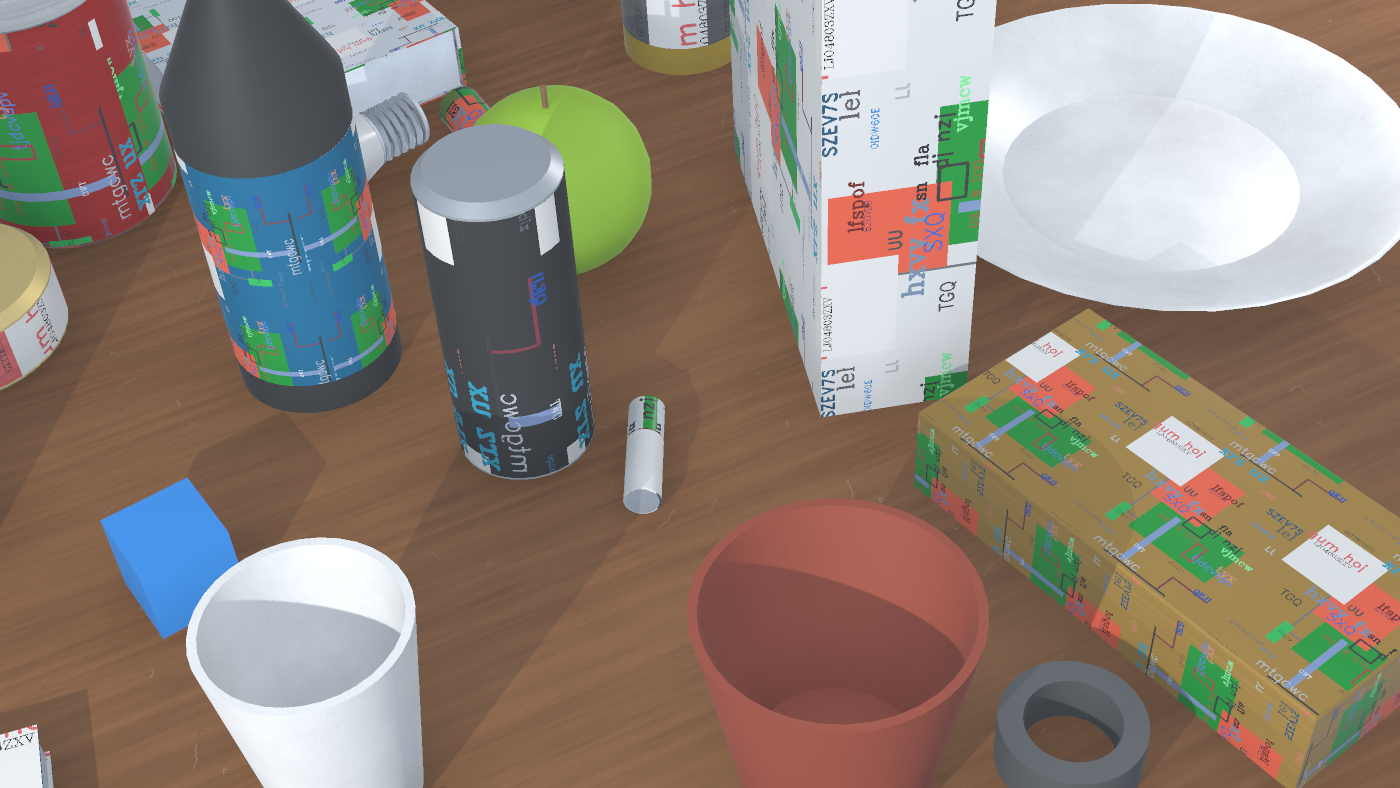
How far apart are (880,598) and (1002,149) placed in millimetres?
310

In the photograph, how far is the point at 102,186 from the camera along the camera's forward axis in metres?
0.798

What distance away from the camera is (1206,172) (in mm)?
816

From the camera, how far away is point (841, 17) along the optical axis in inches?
23.38

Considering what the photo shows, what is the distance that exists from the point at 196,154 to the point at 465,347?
118mm

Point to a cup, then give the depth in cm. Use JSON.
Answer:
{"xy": [837, 644], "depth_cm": 60.8}

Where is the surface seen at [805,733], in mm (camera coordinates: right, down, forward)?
(30, 96, 517)

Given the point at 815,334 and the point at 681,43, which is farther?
the point at 681,43

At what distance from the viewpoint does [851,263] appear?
2.187ft

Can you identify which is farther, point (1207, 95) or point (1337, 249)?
point (1207, 95)

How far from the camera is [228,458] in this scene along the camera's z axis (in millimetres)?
718

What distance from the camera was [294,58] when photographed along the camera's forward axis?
64.3cm

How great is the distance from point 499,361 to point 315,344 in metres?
0.096

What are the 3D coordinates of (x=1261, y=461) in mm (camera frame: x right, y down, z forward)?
(196, 24, 637)

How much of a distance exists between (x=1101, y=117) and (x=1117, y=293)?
0.144 meters

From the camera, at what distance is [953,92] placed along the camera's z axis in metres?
0.622

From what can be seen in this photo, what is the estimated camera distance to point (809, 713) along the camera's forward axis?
0.612m

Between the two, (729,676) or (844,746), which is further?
(729,676)
